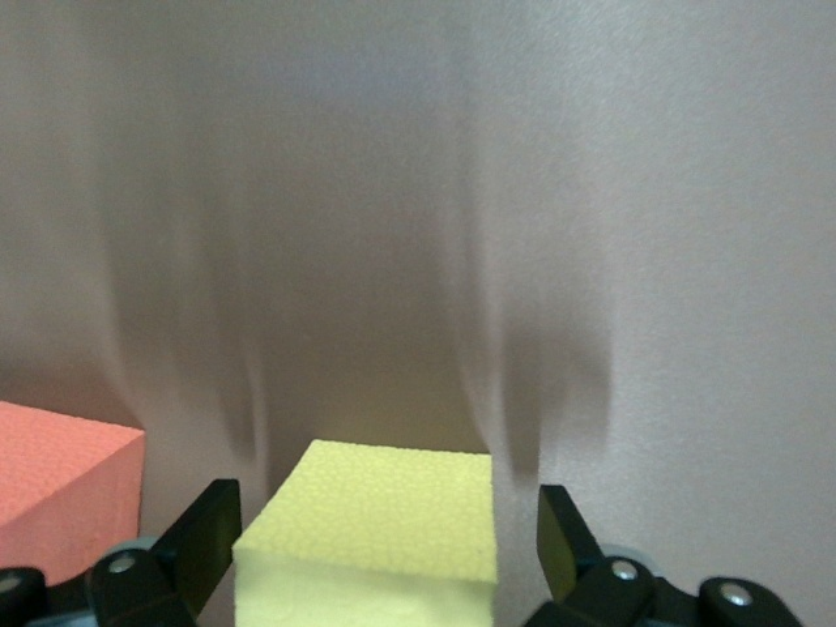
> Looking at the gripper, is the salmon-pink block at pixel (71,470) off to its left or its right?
left
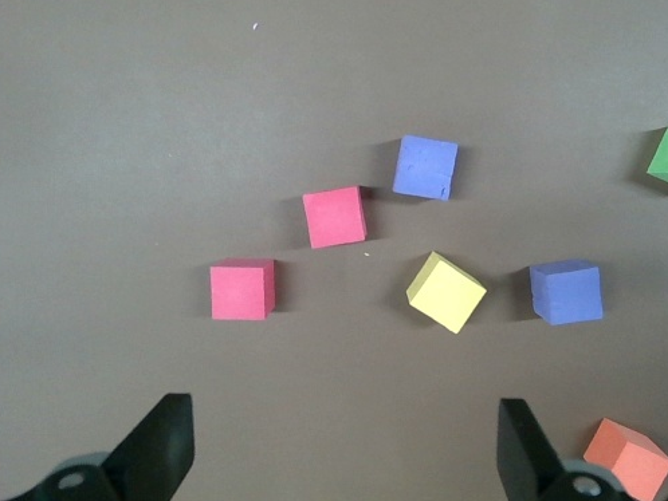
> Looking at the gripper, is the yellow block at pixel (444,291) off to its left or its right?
right
